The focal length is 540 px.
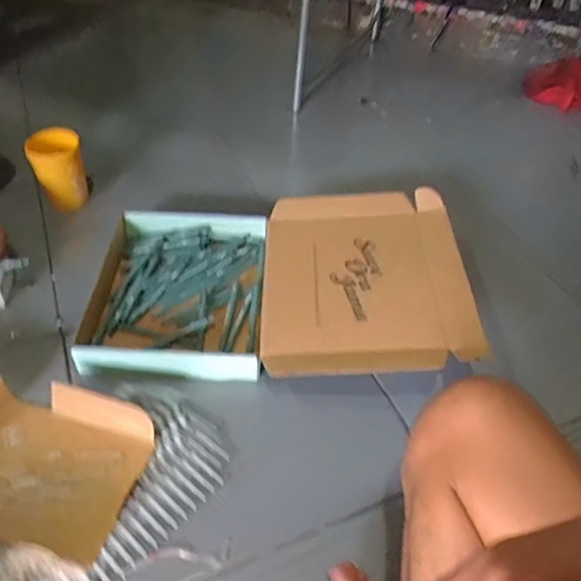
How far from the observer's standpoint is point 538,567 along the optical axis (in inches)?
8.08

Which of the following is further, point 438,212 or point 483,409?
point 438,212

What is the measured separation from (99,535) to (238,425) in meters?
0.20

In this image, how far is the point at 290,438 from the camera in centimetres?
69.7

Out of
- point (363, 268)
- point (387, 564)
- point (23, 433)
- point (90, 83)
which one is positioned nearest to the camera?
point (387, 564)

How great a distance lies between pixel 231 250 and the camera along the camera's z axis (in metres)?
0.92

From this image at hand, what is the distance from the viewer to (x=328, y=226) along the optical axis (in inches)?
35.18

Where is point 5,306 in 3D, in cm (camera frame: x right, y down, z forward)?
(-43.2, 2.4, 81.3)

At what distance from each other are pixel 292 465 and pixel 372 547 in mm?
137

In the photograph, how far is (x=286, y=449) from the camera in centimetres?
69.0

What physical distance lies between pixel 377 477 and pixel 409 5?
4.340ft

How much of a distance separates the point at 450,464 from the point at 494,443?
0.04m

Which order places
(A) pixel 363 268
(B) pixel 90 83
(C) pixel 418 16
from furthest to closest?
1. (C) pixel 418 16
2. (B) pixel 90 83
3. (A) pixel 363 268

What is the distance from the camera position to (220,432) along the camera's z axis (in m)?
0.70

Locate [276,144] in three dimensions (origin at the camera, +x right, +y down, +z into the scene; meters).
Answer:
(-0.042, -0.434, 1.591)

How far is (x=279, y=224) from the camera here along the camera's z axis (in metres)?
0.91

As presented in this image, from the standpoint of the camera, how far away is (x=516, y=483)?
0.42m

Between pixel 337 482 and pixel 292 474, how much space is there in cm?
5.9

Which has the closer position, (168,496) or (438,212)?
(168,496)

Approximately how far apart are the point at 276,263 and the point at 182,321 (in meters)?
0.17

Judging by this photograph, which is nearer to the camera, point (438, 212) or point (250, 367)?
point (250, 367)

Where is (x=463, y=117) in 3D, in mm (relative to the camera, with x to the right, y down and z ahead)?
(484, -482, 1499)

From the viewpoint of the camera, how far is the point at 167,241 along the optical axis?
35.62 inches
